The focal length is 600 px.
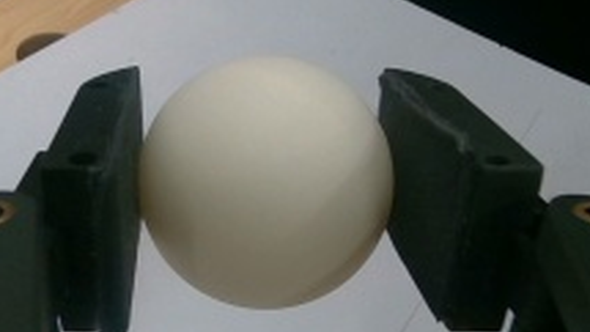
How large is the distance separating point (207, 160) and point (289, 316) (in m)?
0.221

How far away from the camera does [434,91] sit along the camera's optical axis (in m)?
0.108

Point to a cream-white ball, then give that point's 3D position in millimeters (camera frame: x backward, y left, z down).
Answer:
(264, 179), at (-96, 5, 2)

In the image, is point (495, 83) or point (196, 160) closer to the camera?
point (196, 160)

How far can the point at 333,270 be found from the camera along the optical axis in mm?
101

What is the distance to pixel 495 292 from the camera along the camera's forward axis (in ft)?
0.299

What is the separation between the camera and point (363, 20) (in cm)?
50.5

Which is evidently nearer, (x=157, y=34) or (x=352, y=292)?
(x=352, y=292)

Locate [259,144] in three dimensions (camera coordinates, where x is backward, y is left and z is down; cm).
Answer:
(-9.8, 0.6, -0.4)

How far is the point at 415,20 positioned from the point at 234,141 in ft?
1.479

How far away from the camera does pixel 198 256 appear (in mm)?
98

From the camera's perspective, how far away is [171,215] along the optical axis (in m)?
0.099

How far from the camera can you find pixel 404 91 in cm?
11.0

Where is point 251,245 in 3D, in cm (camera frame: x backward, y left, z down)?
(-9.6, 0.7, 1.3)

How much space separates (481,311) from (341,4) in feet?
1.483

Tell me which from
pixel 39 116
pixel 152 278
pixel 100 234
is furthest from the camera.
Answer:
pixel 39 116

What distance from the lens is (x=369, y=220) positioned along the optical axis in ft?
0.339

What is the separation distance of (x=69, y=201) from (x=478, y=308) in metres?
0.062
